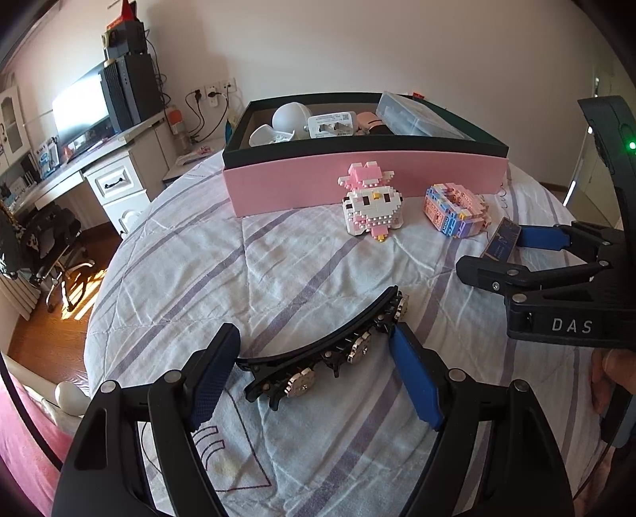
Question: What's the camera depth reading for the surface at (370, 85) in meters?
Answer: 1.078

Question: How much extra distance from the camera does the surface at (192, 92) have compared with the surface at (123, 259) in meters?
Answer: 0.805

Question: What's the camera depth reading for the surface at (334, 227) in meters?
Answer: 0.181

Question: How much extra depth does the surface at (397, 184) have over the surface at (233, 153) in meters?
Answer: 0.032

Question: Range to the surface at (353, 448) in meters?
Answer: 0.080

